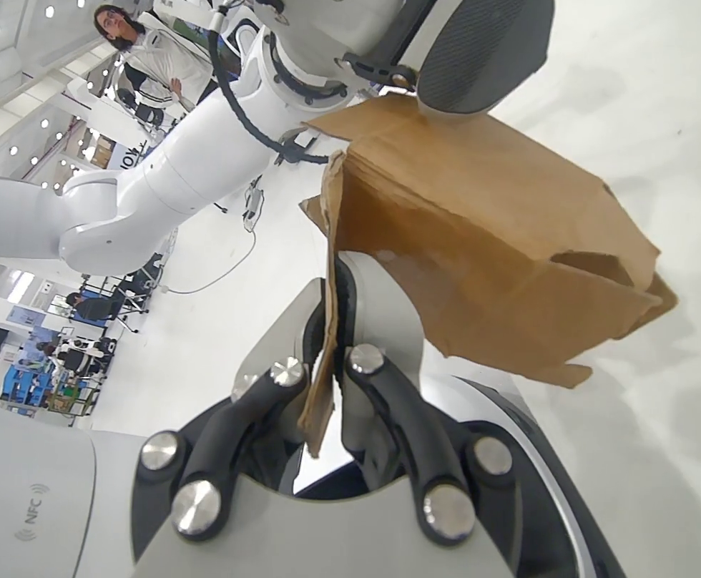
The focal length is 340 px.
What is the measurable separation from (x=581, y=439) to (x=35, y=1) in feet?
22.167

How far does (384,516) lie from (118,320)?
5.001 metres

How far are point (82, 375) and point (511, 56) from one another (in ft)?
17.013

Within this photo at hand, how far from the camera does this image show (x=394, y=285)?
0.357ft

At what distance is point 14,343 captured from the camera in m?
3.844

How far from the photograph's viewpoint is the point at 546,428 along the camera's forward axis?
238mm

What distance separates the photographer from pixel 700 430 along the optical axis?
186 mm

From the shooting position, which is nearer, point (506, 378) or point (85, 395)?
point (506, 378)

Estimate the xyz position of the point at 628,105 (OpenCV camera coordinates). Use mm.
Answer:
(218, -143, 276)

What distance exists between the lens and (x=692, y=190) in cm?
22.7

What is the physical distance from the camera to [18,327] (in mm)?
3841

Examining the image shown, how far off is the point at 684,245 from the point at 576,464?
14.9 centimetres

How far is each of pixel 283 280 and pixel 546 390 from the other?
182.9 cm

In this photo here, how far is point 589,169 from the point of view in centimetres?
28.1

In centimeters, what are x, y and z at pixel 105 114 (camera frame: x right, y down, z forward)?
(-352.7, -253.9, 455.5)

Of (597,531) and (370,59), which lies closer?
(370,59)

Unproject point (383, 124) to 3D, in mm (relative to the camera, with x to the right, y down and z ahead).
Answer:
(15, -67, 141)

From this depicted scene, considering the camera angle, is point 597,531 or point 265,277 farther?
point 265,277

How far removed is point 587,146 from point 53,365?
5.268 metres

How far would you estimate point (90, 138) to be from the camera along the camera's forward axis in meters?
4.763

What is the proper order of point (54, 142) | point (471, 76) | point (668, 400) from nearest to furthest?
point (471, 76)
point (668, 400)
point (54, 142)

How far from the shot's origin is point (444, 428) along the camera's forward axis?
0.078 metres

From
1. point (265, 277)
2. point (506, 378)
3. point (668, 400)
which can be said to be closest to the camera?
point (668, 400)
